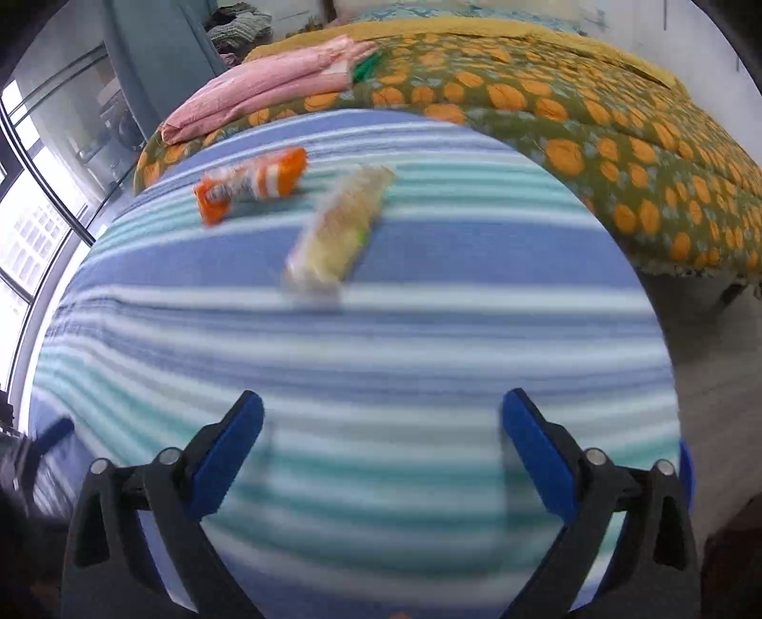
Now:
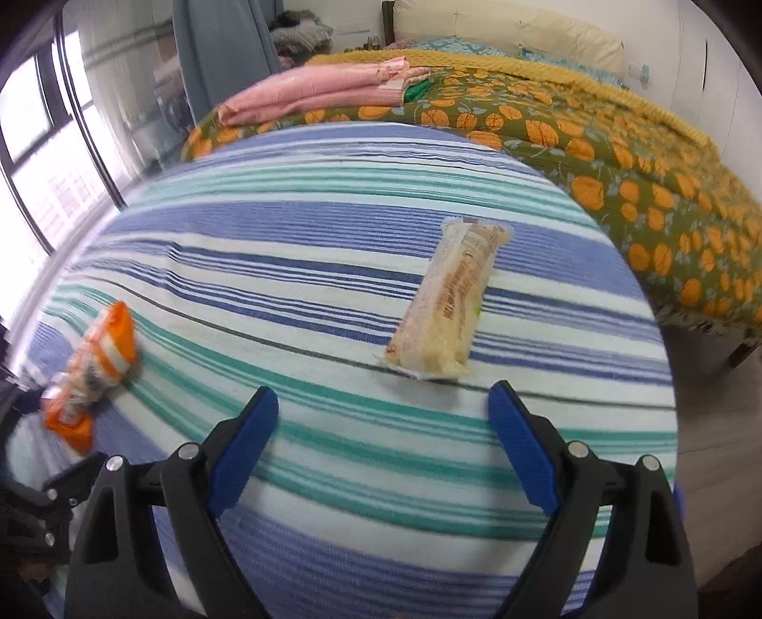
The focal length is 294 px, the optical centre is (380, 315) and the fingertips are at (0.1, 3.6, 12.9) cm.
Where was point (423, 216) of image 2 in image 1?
[389, 223]
